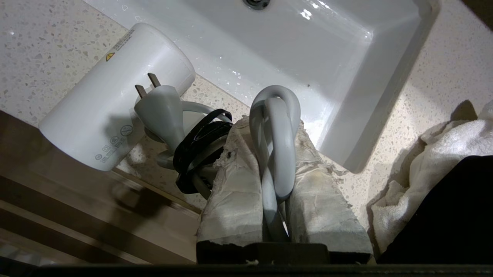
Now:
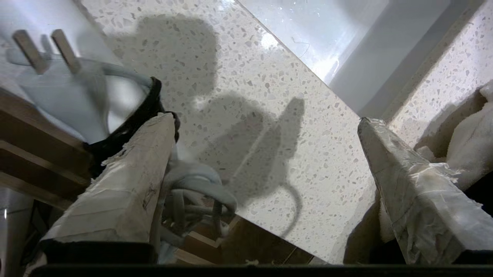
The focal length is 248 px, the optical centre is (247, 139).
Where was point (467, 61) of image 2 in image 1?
[405, 121]
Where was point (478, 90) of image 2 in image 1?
[420, 138]
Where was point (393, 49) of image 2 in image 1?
[359, 117]
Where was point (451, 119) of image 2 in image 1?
[407, 159]
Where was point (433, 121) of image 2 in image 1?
[395, 162]
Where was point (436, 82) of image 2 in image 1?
[389, 137]
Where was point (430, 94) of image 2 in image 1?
[387, 145]
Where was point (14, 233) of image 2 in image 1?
out of view
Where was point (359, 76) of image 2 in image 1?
[341, 137]
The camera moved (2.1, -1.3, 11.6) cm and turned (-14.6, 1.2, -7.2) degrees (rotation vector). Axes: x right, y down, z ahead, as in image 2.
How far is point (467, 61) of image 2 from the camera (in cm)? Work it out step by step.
Same point in image 1: (405, 121)
Lens distortion: small
With the camera's turn undone = (405, 121) rotated by (14.6, -1.2, 7.2) degrees = (409, 77)
Disparity in x = 409 - 467 = -58 px
Pixels from centre = 409 - 247 = 162 px
Depth = (focal length * move right - pixels from centre * move ahead) / disparity = (248 * 2.1 - 162 * 11.6) / (-58) = (520.8 - 1879.2) / (-58) = -1358.4 / (-58) = 23.4 cm
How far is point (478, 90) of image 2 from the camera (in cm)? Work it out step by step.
Same point in image 1: (420, 138)
Lens distortion: small
With the camera's turn undone = (420, 138) rotated by (14.6, -1.2, 7.2) degrees = (419, 96)
Disparity in x = 419 - 478 = -59 px
Pixels from centre = 419 - 247 = 172 px
Depth = (focal length * move right - pixels from centre * move ahead) / disparity = (248 * 2.1 - 172 * 11.6) / (-59) = (520.8 - 1995.2) / (-59) = -1474.4 / (-59) = 25.0 cm
